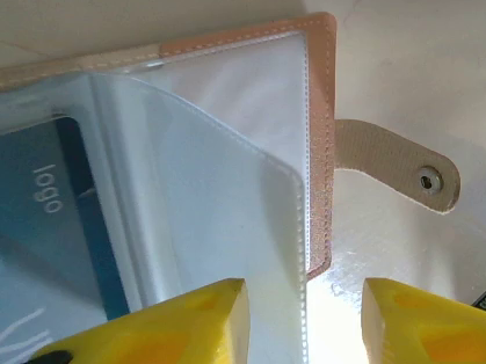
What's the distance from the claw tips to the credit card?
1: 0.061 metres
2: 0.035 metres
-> 1
